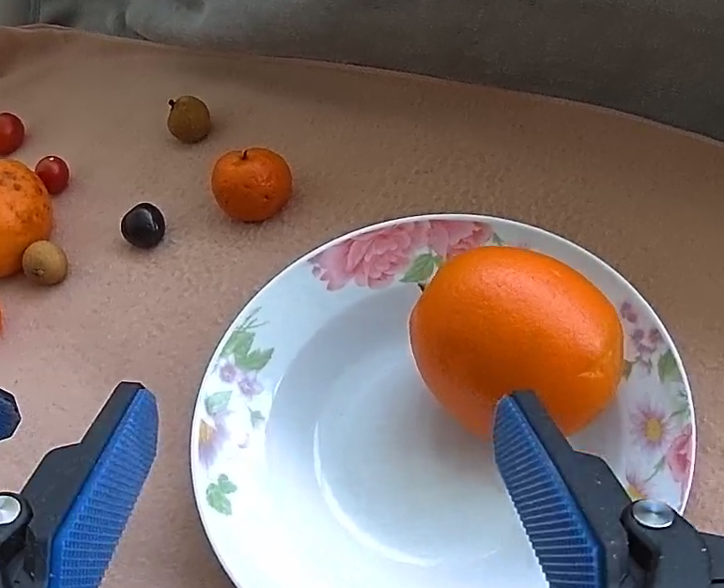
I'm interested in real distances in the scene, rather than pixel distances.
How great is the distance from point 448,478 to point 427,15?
218mm

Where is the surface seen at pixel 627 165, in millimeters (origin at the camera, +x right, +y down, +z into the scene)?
(138, -63, 272)

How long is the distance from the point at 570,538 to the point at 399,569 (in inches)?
4.86

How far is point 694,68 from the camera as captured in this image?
9.33 inches

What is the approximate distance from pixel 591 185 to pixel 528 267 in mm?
117

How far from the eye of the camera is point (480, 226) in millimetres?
240

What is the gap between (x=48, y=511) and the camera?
0.074 metres

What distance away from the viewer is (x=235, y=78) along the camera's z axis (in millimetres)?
368

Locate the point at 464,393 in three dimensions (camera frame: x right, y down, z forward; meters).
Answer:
(0.034, 0.033, 0.188)

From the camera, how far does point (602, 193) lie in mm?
268

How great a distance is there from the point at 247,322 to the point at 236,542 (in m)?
0.087

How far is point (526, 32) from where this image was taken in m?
0.260

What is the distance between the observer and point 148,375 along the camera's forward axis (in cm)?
25.4

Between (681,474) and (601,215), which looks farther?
(601,215)

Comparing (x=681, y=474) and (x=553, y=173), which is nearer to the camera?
(x=681, y=474)

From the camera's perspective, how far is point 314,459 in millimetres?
214

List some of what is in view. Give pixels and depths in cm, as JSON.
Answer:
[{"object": "plate", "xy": [317, 535], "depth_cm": 19.2}]

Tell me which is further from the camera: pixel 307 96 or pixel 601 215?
pixel 307 96
